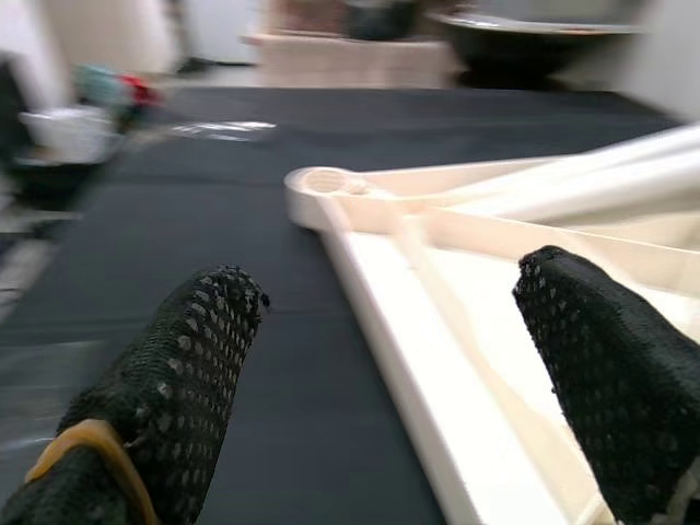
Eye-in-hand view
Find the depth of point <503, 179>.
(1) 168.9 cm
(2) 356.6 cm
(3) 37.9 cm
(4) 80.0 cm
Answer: (3) 37.9 cm
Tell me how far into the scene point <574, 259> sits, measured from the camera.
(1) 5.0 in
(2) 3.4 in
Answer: (2) 3.4 in
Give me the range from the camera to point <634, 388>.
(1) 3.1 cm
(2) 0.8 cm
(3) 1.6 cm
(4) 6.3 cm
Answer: (4) 6.3 cm
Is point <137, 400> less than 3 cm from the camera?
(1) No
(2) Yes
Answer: (1) No
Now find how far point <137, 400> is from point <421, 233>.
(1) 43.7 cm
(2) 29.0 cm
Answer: (2) 29.0 cm
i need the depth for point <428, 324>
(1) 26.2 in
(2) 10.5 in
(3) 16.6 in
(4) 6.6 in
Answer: (2) 10.5 in
